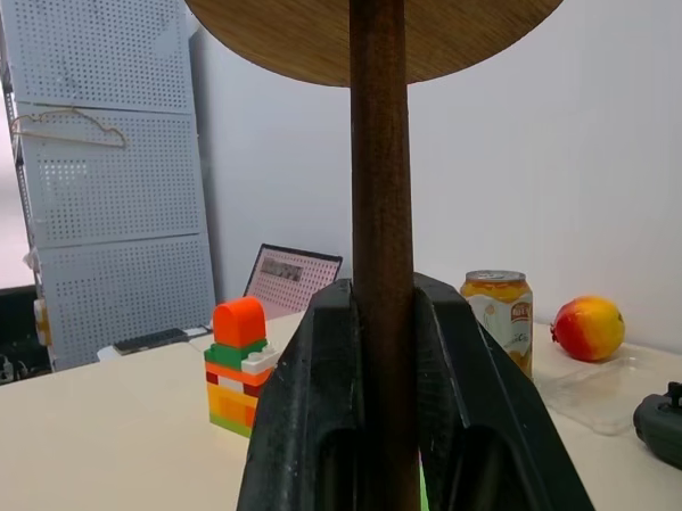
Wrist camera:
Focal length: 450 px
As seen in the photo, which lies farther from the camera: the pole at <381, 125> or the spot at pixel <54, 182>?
The spot at pixel <54, 182>.
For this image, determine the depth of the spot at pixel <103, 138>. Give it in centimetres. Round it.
116 cm.
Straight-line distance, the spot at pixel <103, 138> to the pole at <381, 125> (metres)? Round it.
1.28 m.
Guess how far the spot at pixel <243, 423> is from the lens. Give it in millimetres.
364 mm.
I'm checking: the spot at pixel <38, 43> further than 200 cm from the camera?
No.
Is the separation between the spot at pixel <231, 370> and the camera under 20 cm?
No.
